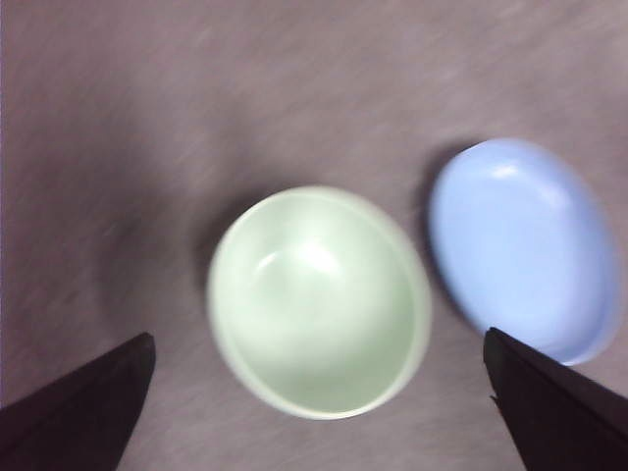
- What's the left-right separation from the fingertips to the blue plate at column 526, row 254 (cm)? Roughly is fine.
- 18 cm to the right to line up with the blue plate at column 526, row 254.
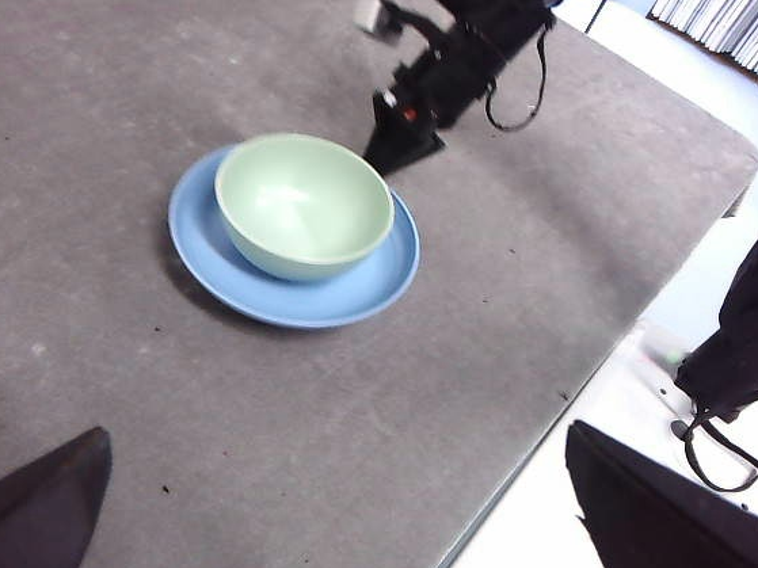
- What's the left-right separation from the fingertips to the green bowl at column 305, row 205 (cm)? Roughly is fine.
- 3 cm to the left to line up with the green bowl at column 305, row 205.
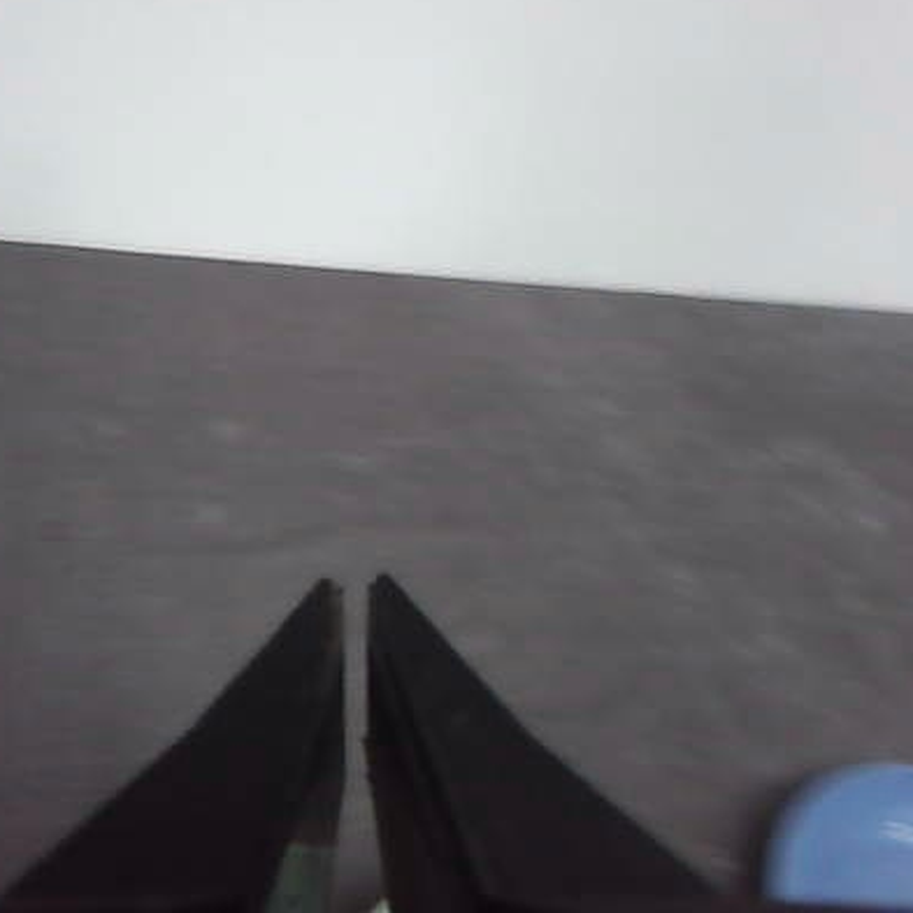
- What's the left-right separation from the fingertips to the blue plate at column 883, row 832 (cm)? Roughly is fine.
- 23 cm to the right to line up with the blue plate at column 883, row 832.
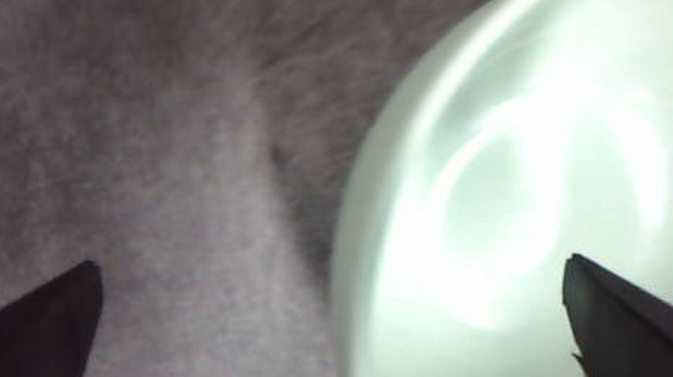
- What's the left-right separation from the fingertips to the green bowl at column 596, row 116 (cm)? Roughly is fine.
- 7 cm to the right to line up with the green bowl at column 596, row 116.
